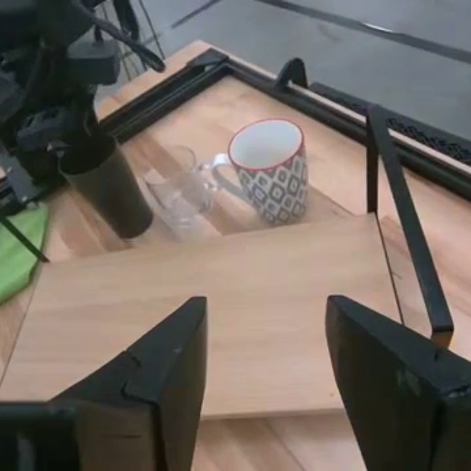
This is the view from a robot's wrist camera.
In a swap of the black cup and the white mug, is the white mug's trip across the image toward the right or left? Left.
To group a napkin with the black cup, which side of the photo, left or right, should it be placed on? Left.
